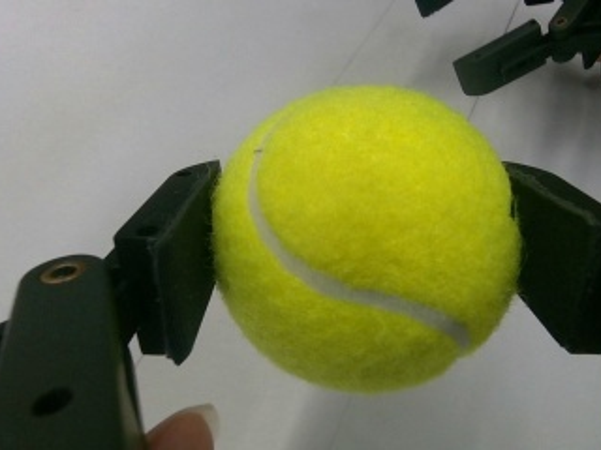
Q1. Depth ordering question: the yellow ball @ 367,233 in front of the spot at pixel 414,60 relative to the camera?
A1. yes

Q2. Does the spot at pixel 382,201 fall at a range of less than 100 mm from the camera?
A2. yes

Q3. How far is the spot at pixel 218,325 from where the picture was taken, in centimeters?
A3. 19.7 cm

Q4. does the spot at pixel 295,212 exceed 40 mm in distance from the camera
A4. yes

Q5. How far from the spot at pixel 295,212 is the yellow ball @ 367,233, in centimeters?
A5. 1.5 cm

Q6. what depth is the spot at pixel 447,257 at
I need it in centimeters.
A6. 7.9 cm

